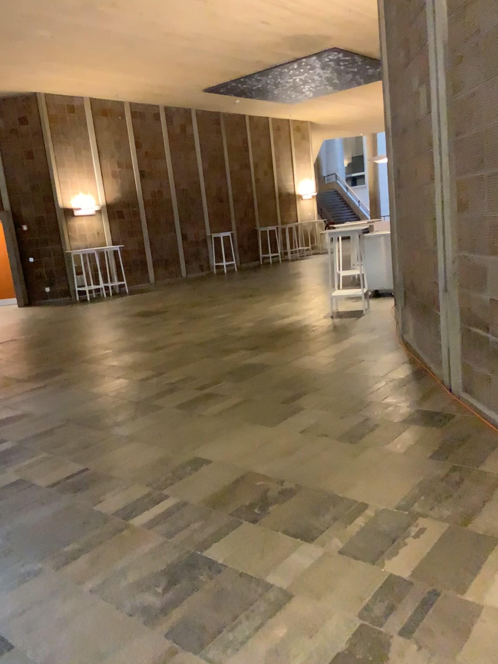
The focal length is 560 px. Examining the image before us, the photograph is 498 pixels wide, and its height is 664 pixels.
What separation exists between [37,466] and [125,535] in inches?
48.3

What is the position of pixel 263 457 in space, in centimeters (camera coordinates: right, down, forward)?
(9, 78, 347)

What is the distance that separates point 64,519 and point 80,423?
1518mm

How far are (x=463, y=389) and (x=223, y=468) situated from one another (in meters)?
1.85

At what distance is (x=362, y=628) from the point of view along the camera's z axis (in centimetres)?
199

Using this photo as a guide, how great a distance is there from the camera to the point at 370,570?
7.53 feet

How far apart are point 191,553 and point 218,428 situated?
1537mm

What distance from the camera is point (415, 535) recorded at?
250 cm

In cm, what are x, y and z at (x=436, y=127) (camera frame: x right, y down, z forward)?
(124, -135, 372)

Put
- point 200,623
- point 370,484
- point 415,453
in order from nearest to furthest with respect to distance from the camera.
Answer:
point 200,623
point 370,484
point 415,453

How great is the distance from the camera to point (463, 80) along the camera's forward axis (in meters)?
3.40

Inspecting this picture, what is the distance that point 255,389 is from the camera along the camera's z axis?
4.87 m

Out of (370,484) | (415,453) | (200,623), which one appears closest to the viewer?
(200,623)

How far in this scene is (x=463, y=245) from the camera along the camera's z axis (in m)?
3.76

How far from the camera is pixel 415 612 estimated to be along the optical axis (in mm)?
2035

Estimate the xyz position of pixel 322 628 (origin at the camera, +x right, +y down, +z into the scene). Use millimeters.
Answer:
(261, 1054, 2017)

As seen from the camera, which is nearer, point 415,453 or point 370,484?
point 370,484

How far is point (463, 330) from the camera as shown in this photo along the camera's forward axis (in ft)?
13.0

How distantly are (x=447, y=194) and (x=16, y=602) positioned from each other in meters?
3.37

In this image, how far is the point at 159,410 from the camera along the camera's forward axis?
456 centimetres

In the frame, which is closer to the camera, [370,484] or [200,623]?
[200,623]

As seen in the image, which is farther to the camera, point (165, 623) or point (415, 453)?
point (415, 453)

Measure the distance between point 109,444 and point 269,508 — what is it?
1516 millimetres
